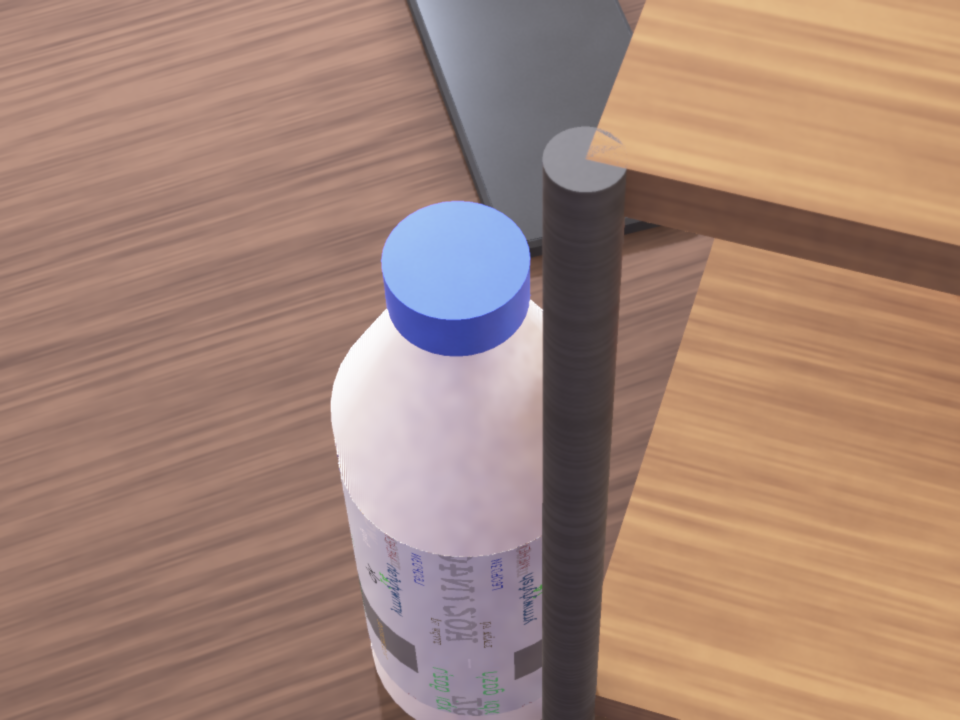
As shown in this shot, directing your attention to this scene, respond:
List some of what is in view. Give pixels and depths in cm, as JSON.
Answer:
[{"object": "bottle", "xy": [449, 468], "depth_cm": 39.4}]

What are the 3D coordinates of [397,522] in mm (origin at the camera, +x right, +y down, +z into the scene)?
(-18, 36, 409)

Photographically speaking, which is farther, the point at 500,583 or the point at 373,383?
the point at 500,583

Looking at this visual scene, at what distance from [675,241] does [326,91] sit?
134 mm

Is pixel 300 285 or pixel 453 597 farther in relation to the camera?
pixel 300 285

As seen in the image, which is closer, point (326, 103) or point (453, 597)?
point (453, 597)

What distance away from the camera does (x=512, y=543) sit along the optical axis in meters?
0.413

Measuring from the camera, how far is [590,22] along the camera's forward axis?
2.091 ft

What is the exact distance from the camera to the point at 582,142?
0.707 ft

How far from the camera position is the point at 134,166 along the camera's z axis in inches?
24.31

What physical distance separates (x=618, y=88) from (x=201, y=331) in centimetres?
37.4

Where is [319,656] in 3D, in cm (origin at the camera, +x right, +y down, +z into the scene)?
(-4.5, 8.3, 51.5)

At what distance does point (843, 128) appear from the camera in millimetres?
216

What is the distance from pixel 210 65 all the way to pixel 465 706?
0.266 meters

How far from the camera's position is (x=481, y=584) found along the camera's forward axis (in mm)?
425

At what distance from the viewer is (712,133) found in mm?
216

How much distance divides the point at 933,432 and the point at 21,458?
0.296 meters

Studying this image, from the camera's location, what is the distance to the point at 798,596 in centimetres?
34.6
